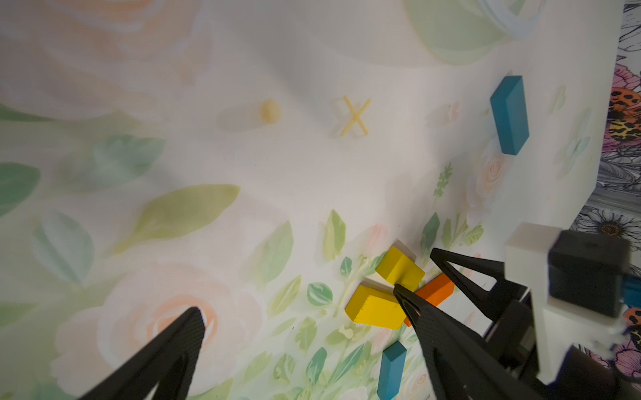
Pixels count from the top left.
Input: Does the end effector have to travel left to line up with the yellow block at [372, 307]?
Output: No.
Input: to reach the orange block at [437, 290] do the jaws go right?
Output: Yes.
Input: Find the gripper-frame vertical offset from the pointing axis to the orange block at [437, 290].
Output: Down: 140 mm.
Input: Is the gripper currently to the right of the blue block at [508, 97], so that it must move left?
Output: No.
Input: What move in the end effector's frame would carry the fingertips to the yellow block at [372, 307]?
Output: Right: 57 mm / down: 104 mm / forward: 86 mm.
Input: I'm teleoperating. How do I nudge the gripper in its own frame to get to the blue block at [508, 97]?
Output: Right: 196 mm / up: 67 mm / forward: 179 mm.
